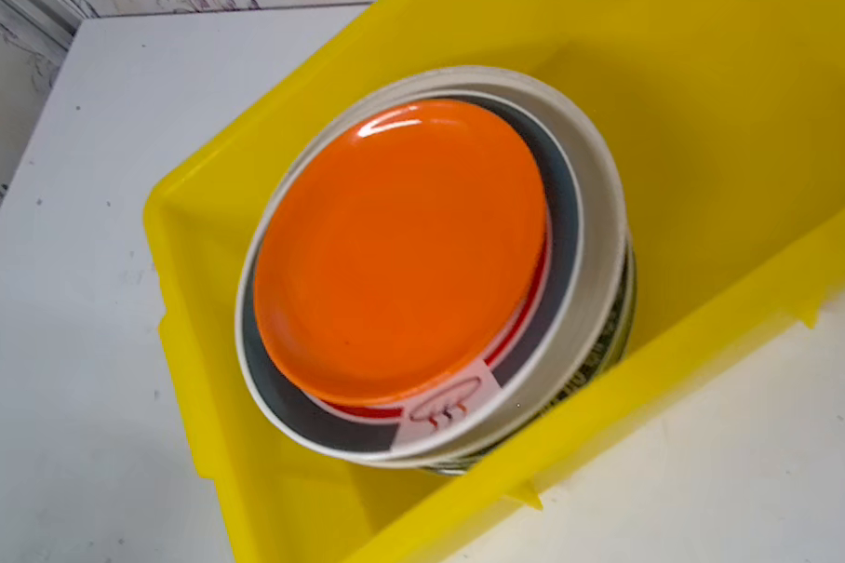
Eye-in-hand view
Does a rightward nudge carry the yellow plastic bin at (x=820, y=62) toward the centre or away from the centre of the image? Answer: Away from the centre.
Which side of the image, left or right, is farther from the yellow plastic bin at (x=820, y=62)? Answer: Left.
